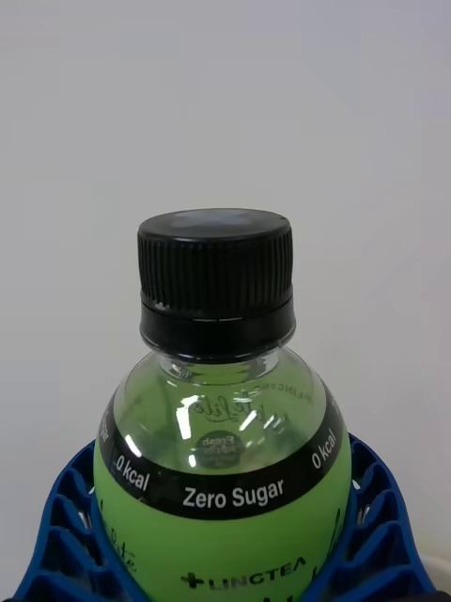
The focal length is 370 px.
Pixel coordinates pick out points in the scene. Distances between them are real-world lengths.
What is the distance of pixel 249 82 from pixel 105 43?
11.5cm

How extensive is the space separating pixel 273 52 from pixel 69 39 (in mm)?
156

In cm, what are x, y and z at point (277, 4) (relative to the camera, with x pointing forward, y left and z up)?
(25.1, -3.7, 20.5)

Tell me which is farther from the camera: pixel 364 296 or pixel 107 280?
pixel 107 280

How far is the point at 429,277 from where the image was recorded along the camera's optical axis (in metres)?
0.247

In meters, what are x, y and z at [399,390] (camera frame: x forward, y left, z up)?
(0.253, -0.121, -0.061)

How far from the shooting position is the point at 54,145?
0.941 feet

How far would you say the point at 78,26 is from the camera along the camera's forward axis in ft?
0.907

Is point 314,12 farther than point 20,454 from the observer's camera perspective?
No

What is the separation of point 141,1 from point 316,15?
127 millimetres

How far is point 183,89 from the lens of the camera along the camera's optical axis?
267mm

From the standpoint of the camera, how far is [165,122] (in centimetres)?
27.2

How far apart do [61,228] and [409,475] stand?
317 millimetres

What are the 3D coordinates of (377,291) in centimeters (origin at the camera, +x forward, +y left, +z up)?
(25.1, -10.5, 0.7)

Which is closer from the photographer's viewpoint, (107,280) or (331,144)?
(331,144)

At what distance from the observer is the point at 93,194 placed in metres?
0.287

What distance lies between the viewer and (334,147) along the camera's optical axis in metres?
0.252

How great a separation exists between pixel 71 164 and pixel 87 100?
0.050 metres

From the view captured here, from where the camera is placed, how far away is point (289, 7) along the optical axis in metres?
0.250

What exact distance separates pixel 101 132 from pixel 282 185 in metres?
0.145

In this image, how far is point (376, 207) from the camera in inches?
9.82
